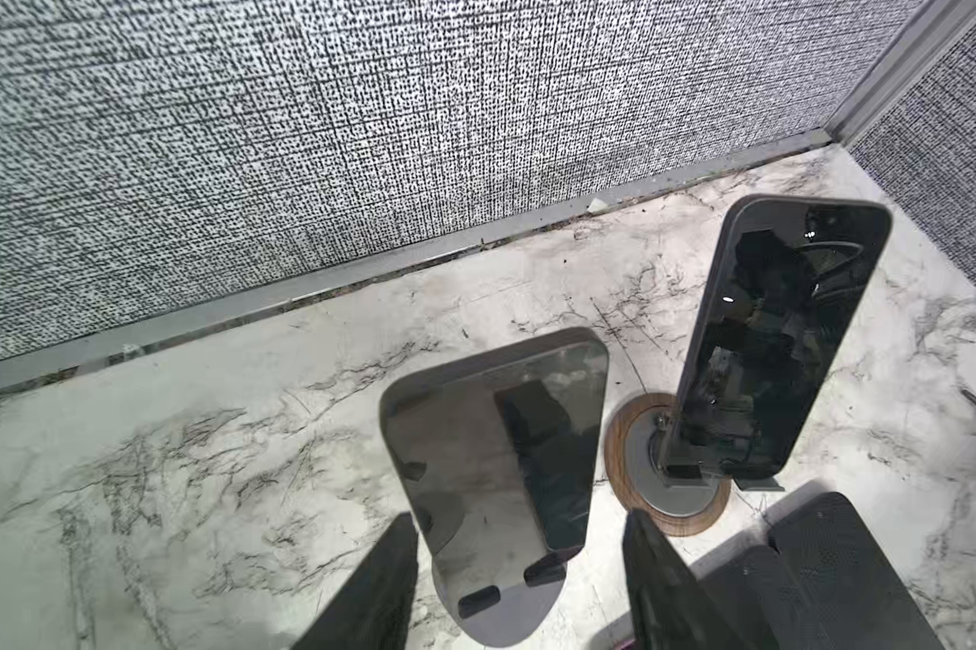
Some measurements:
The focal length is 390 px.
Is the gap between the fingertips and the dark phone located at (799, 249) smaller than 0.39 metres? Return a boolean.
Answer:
true
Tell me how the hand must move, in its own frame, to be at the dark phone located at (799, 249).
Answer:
0.122 metres right, 0.035 metres up, 0.098 metres forward
